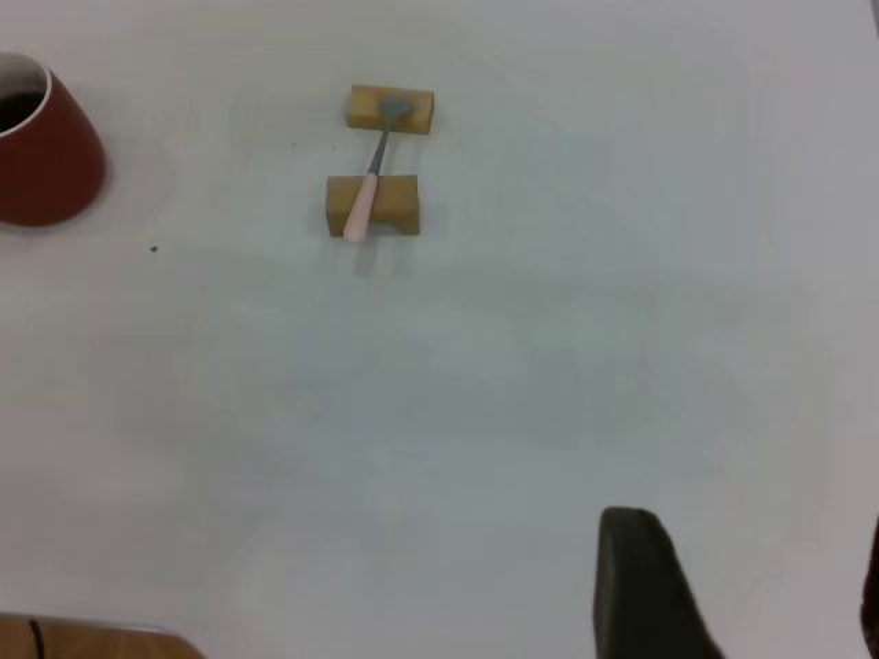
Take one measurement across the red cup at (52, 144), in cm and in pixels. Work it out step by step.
Physical span ≈ 10.2 cm
Opposite edges: (52, 73), (52, 223)
Span in the image = 223 − 73 = 150 px
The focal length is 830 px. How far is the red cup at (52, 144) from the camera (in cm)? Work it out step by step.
Depth = focal length × physical span / span in the image = 830 × 10.2 / 150 = 56.4 cm
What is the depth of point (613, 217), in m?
0.587
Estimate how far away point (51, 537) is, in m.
0.483
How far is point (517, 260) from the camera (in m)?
0.571
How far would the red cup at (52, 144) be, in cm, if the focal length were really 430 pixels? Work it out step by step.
Depth = focal length × physical span / span in the image = 430 × 10.2 / 150 = 29.2 cm
